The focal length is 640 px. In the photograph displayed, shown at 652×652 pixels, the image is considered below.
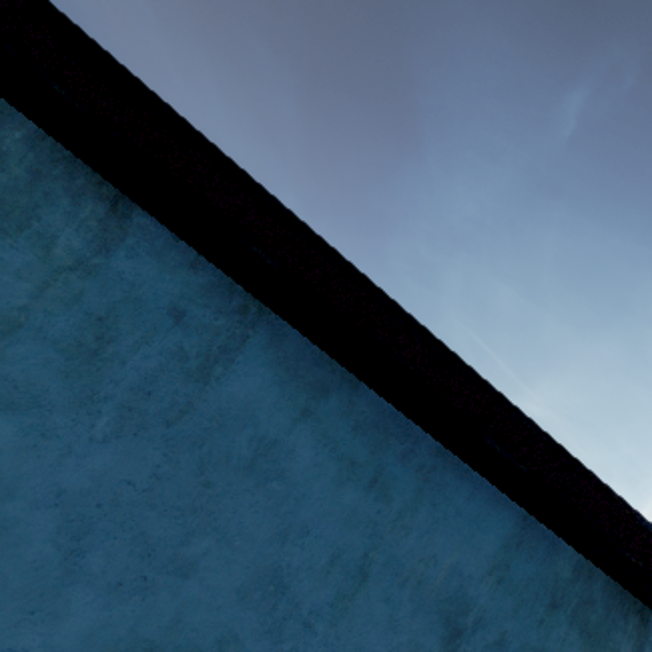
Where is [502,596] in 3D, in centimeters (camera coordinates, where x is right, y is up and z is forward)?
(65, -99, 227)

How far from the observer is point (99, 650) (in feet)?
6.06

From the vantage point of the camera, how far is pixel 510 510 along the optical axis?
231 centimetres

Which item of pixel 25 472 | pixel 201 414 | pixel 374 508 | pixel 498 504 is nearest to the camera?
pixel 25 472

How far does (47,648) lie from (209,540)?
1.46 ft

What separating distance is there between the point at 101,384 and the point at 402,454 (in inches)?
37.4

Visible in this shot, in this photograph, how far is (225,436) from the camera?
1995 mm

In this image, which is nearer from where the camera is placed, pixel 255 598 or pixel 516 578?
pixel 255 598

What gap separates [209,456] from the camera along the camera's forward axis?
198cm

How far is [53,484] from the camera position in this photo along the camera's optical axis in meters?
1.84

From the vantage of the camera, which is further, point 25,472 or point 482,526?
point 482,526

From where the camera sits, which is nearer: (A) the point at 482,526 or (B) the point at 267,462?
(B) the point at 267,462

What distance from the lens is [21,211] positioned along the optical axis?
6.13 ft

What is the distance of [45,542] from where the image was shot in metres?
1.83

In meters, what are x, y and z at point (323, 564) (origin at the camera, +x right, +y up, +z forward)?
(0.01, -0.75, 2.06)

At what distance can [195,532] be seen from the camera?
1.95m

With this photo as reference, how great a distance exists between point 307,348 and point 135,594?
83 centimetres

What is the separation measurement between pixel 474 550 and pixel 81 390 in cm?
138

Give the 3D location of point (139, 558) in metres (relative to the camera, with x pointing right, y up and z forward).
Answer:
(-0.48, -0.64, 1.90)

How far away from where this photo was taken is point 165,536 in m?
1.92

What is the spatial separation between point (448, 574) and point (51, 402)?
1.36 metres

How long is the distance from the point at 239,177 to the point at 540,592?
1.83 m

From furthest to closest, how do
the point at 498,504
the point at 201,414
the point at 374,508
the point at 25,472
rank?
the point at 498,504 → the point at 374,508 → the point at 201,414 → the point at 25,472
